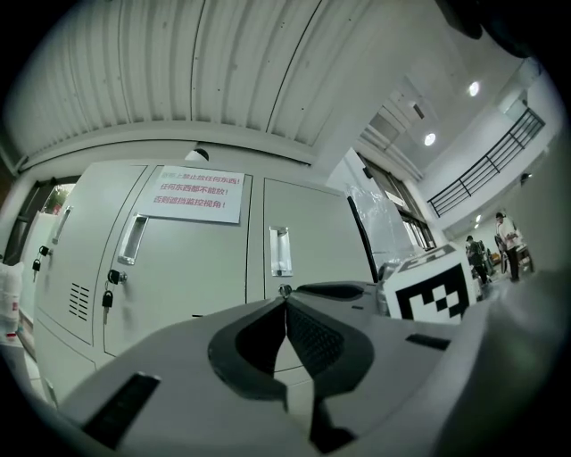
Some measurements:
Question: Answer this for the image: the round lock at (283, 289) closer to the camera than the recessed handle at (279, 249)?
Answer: yep

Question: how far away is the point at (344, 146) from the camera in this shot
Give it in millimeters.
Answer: 1065 millimeters

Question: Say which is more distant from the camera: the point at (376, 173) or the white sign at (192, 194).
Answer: the point at (376, 173)

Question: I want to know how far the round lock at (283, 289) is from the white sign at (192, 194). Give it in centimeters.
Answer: 27.5 centimeters

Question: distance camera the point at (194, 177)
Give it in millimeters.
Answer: 280 millimeters

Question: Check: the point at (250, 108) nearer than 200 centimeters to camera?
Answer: yep

